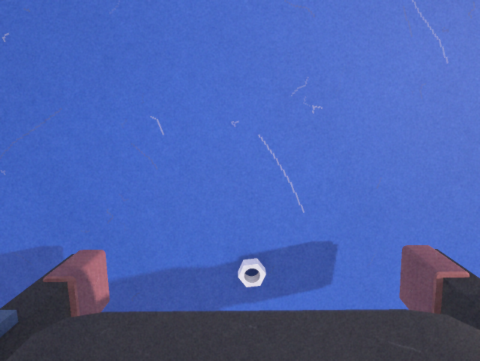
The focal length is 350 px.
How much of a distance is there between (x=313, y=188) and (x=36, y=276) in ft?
0.39

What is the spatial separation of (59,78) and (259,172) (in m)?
0.08

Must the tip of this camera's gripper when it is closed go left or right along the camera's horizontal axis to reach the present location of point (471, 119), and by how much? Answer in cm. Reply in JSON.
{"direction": "right", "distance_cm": 8.2}

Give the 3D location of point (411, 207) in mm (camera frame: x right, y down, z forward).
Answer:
(68, 10, 139)

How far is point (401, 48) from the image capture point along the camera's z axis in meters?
0.12

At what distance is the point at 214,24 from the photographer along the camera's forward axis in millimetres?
121

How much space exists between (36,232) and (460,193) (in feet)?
0.55

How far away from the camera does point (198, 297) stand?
0.484 feet

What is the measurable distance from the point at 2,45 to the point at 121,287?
10.0 cm

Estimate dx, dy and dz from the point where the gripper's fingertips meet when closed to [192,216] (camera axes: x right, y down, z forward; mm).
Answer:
(-23, -19, 15)

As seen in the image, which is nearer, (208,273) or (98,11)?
(98,11)

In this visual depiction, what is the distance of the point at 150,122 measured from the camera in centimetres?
12.9

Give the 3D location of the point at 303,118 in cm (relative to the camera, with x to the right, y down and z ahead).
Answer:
(2.3, -2.3, 13.0)

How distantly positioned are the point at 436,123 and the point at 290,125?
54 mm

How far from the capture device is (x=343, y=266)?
0.14m

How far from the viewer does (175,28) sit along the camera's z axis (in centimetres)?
12.1

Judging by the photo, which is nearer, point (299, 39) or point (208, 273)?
point (299, 39)

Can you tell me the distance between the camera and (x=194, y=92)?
127 mm

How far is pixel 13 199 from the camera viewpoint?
136mm

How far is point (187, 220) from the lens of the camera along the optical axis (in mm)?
139

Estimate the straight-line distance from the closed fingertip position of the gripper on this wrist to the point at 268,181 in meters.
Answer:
0.04

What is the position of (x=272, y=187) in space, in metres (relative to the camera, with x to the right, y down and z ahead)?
(0.012, 0.003, 0.136)

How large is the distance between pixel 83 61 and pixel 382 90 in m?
0.11
